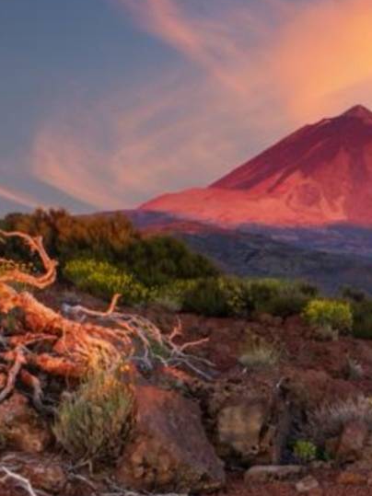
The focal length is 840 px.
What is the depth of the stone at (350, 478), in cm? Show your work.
Opposite edges: (337, 477), (368, 477)
Physical size ≈ 21.8 cm
Size in pixels = 368 - 337 = 31 px
Distance from the camera = focal length × physical size / size in pixels = 840 × 21.8 / 31 = 590.7 cm
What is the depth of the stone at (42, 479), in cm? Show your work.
Opposite edges: (23, 467), (66, 484)
Physical size ≈ 30.8 cm
Size in pixels = √((66 - 23)² + (484 - 467)²) = 46 px
Distance from the camera = focal length × physical size / size in pixels = 840 × 30.8 / 46 = 562.4 cm
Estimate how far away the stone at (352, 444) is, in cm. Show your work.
Opposite edges: (360, 421), (341, 463)
Physical size ≈ 35.6 cm
Size in pixels = √((360 - 341)² + (463 - 421)²) = 46 px
Distance from the camera = focal length × physical size / size in pixels = 840 × 35.6 / 46 = 650.1 cm
